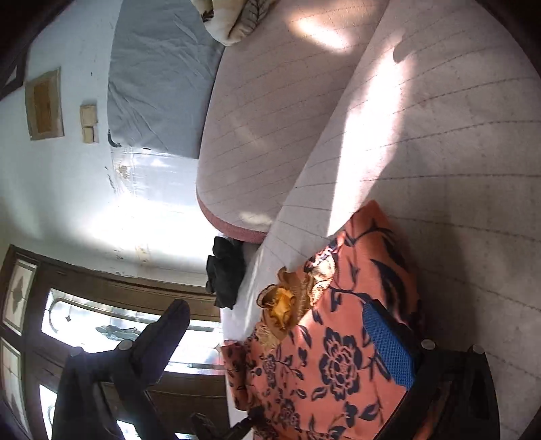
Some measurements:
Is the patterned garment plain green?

No, it is orange-red with dark floral patterns.

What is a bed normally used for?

A bed is normally used for sleeping or resting.

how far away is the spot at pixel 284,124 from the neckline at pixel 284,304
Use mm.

296 mm

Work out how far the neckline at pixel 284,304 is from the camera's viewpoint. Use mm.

275 mm

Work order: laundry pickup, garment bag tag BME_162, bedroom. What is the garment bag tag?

The garment bag tag is BME_162.

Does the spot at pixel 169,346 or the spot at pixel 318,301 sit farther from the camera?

the spot at pixel 318,301

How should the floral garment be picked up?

Grip a fold of the fabric gently and lift it slowly so it doesn't snag or stretch.

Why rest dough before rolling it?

Resting relaxes the gluten, so the dough rolls out more easily.

